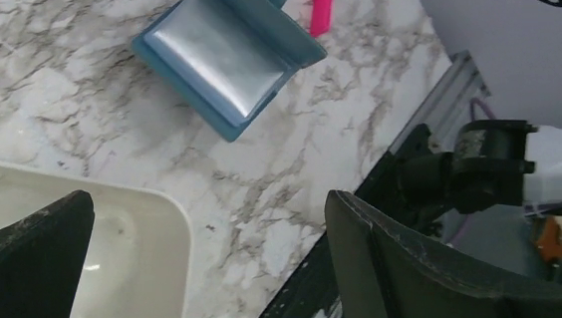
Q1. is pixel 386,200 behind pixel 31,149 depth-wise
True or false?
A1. True

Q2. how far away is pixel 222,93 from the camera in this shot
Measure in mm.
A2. 286 mm

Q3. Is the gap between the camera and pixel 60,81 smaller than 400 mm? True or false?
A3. True

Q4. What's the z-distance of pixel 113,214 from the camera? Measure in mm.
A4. 312 mm

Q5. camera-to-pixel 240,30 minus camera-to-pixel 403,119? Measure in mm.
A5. -302 mm

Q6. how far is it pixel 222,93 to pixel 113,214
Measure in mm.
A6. 125 mm

